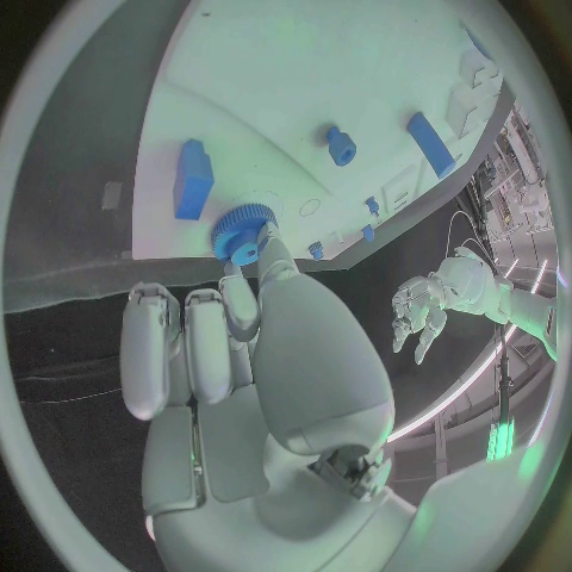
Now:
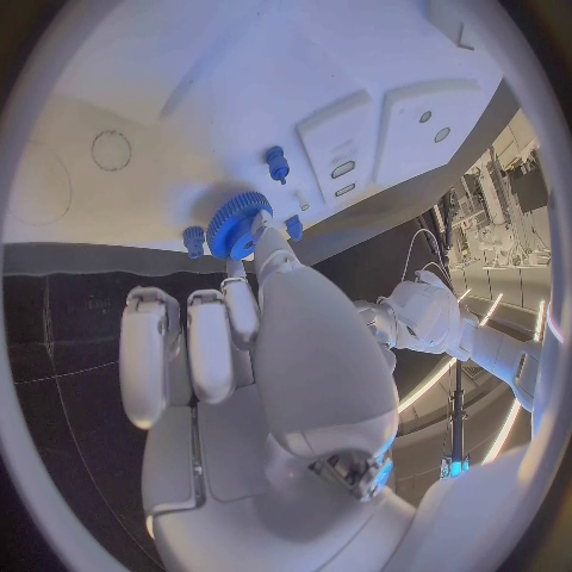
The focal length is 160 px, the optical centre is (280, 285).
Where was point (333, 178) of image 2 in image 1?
[394, 202]
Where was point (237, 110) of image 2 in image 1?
[363, 186]
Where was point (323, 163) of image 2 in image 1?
[391, 198]
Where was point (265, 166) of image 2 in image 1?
[364, 204]
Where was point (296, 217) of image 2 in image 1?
[369, 226]
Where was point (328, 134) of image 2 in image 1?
[396, 186]
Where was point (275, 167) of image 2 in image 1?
[373, 207]
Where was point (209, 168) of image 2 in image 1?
[341, 210]
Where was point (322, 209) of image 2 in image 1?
[384, 217]
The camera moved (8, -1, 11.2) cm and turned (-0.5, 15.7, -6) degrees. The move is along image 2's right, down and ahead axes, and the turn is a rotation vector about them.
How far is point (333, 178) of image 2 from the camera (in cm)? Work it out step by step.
Same point in image 1: (394, 202)
Lens distortion: too large to triangulate
Depth: about 13.5 cm
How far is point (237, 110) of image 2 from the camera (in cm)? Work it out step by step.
Same point in image 1: (363, 186)
Lens distortion: too large to triangulate
Depth: about 6.3 cm
